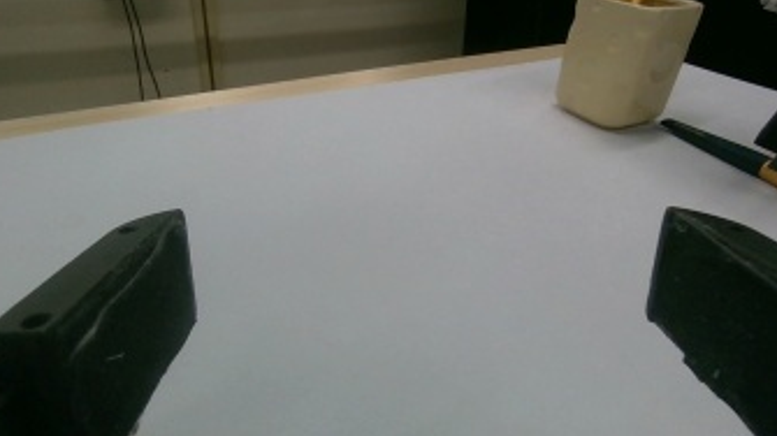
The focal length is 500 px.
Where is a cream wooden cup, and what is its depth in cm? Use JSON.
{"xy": [625, 59], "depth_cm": 42.2}
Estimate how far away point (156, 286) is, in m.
0.080
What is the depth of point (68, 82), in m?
1.345
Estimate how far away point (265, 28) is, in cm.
158.2
